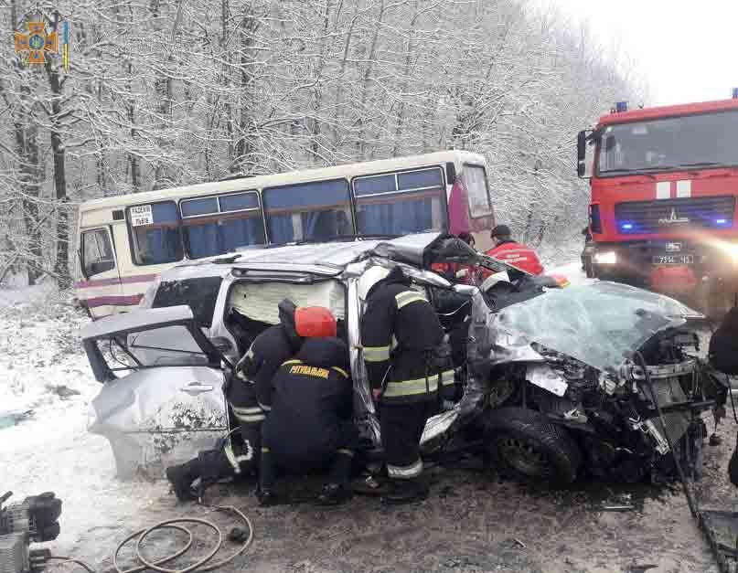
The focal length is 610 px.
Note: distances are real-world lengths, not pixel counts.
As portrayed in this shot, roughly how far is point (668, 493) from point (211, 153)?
45.2ft

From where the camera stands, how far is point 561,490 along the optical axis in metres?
4.02

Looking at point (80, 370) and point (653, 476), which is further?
point (80, 370)

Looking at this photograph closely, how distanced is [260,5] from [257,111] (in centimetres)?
252

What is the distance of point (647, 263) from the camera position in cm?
834

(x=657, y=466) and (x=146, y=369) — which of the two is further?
(x=146, y=369)

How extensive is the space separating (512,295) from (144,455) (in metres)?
3.09

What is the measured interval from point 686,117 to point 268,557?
25.8 ft

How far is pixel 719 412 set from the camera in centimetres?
414

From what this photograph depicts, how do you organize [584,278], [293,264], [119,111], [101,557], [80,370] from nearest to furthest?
[101,557] → [293,264] → [80,370] → [119,111] → [584,278]

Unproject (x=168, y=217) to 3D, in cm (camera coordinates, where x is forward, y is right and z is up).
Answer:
(1129, -370, 127)

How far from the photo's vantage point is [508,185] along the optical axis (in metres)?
19.3

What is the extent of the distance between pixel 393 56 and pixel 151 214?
31.4 ft

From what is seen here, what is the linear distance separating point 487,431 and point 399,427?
0.62 metres

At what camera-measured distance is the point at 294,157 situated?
1533cm

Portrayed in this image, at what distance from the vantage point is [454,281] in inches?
208

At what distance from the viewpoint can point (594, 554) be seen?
3322mm

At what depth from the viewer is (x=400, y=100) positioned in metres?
16.5

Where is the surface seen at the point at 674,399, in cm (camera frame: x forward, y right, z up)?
(382, 191, -71)

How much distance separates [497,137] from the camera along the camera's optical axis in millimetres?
19016

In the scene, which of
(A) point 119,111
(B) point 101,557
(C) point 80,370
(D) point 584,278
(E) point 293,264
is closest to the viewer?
(B) point 101,557

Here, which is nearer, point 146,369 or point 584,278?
point 146,369

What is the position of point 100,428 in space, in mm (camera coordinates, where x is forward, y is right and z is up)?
(4355, -1917, -1011)
